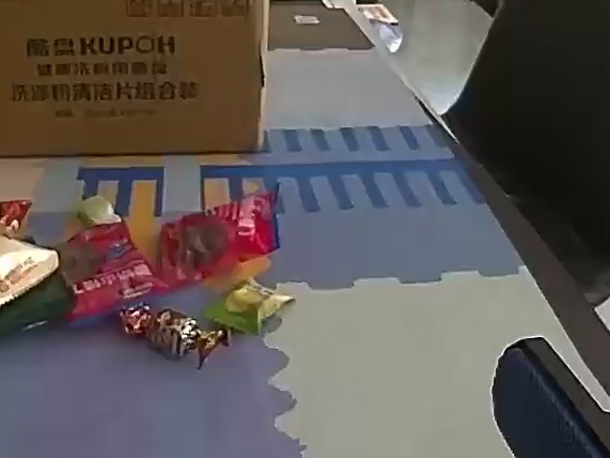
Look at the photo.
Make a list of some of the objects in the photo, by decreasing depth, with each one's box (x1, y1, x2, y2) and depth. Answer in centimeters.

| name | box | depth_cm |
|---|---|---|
| wrapped candy | [156, 192, 279, 288] | 35.7 |
| green snack packet | [204, 280, 294, 335] | 32.3 |
| wrapped candy | [119, 305, 231, 367] | 30.3 |

